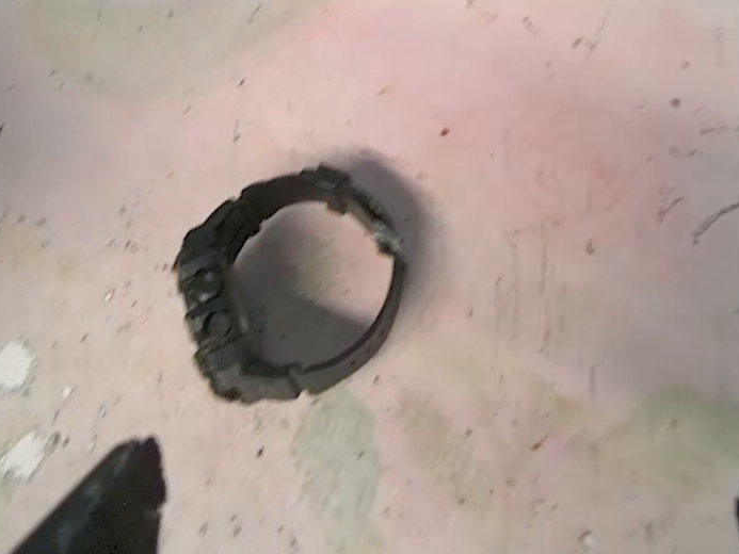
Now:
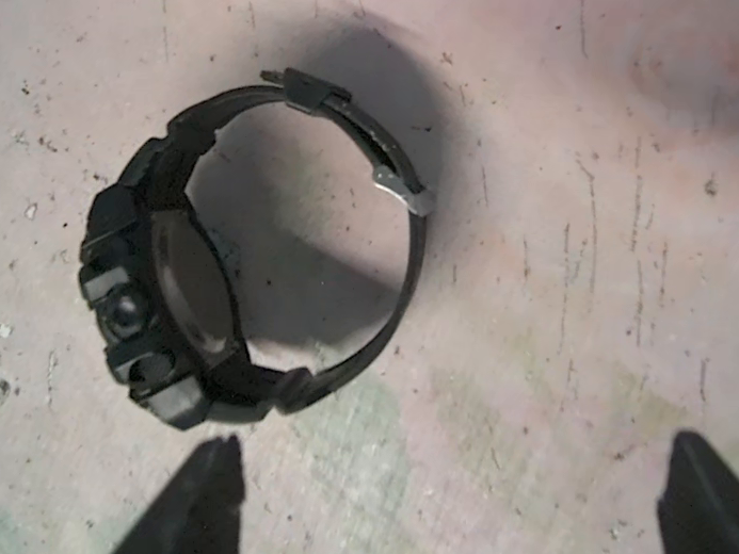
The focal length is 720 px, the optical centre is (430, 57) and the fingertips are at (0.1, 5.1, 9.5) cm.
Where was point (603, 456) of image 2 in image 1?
[525, 447]
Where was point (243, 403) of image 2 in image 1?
[268, 374]
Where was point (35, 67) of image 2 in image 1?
[133, 194]
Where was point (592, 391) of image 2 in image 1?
[516, 396]
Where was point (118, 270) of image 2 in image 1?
[205, 260]
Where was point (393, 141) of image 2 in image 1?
[385, 210]
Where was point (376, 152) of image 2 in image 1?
[372, 216]
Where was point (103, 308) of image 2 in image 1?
[193, 283]
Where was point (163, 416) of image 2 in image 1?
[217, 383]
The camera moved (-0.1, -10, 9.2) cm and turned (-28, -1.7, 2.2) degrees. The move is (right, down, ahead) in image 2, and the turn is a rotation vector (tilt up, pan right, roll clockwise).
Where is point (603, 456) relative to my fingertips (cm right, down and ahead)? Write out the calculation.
Same point in image 1: (525, 447)
Lens distortion: small
Corrected for the turn = (525, 447) rotated by (28, 1.7, -2.2) degrees = (541, 60)
Disparity in y = 60 - 456 = -396 px
Pixels from centre = 60 - 57 = 3 px
Depth = (focal length * move down - pixels from centre * move ahead) / disparity = (720 * (-10) - 3 * 9.2) / (-396) = (-7200 - 27.6) / (-396) = -7227.6 / (-396) = 18.3 cm
Right of the camera: about 4.4 cm
Down from the camera: about 9.5 cm
From the fingertips = (right, down, depth) - fingertips = (4.4, 9.5, 18.3) - (0.1, 5.1, 9.5) = (4.3, 4.4, 8.8) cm
Is that point where the fingertips would close? no
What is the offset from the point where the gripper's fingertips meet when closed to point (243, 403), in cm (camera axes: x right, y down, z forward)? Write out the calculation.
Same point in image 1: (268, 374)
Lens distortion: small
Corrected for the turn = (268, 374) rotated by (28, 1.7, -2.2) degrees = (308, 8)
Disparity in y = 8 - 403 = -395 px
Pixels from centre = 8 - 57 = -49 px
Depth = (focal length * move down - pixels from centre * move ahead) / disparity = (720 * (-10) - (-49) * 9.2) / (-395) = (-7200 - (-450.8)) / (-395) = -6749.2 / (-395) = 17.1 cm
Right of the camera: about -4.5 cm
Down from the camera: about 7.7 cm
From the fingertips = (right, down, depth) - fingertips = (-4.5, 7.7, 17.1) - (0.1, 5.1, 9.5) = (-4.6, 2.6, 7.6) cm
Is that point where the fingertips would close? no
